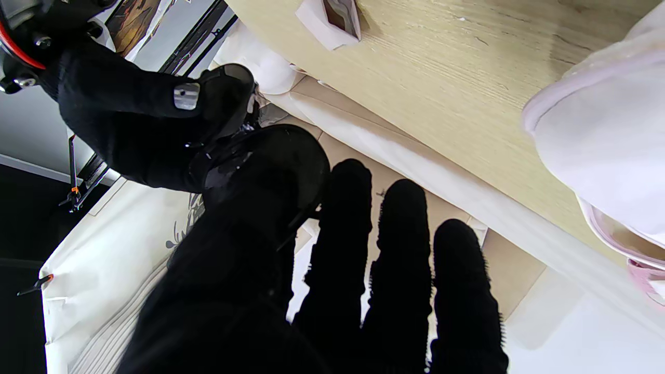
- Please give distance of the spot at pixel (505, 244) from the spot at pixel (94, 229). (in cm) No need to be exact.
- 109 cm.
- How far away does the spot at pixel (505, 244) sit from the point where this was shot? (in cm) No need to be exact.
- 45 cm.
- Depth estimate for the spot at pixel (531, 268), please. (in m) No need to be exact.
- 0.42 m.
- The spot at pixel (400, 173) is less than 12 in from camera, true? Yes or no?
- No.
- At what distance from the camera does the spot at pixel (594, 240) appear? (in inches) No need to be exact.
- 15 in.
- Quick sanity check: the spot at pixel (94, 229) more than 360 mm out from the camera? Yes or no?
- Yes.
